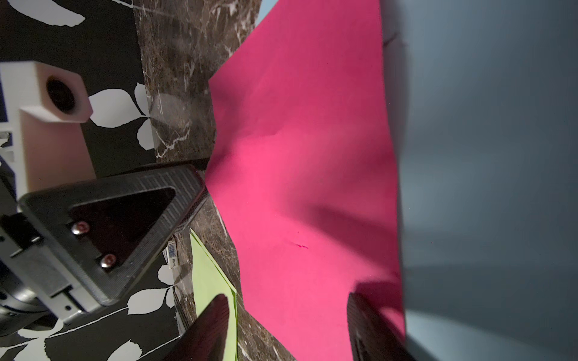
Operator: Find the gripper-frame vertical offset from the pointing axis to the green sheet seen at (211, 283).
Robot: down by 14.1 cm
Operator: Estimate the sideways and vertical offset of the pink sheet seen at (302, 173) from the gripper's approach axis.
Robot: right by 0.8 cm, then up by 4.5 cm
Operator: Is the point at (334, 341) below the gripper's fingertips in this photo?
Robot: yes
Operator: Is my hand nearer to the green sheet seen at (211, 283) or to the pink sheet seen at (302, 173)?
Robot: pink sheet
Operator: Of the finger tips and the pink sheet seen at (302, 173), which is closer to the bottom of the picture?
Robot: the finger tips
